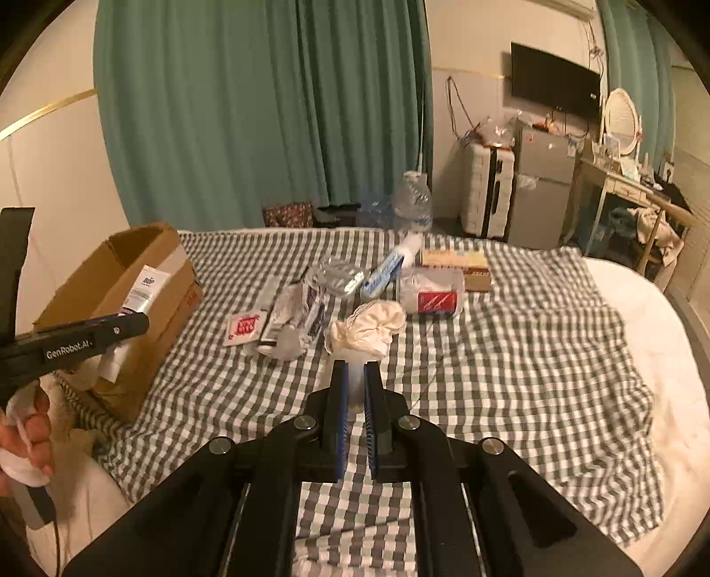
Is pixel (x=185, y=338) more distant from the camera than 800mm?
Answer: Nope.
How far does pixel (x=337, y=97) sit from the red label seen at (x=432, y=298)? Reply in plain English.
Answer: Going straight from the red label seen at (x=432, y=298) to pixel (x=337, y=97) covers 1972mm.
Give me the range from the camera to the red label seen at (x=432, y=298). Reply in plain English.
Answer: Measured from the camera, the red label seen at (x=432, y=298) is 327mm away.
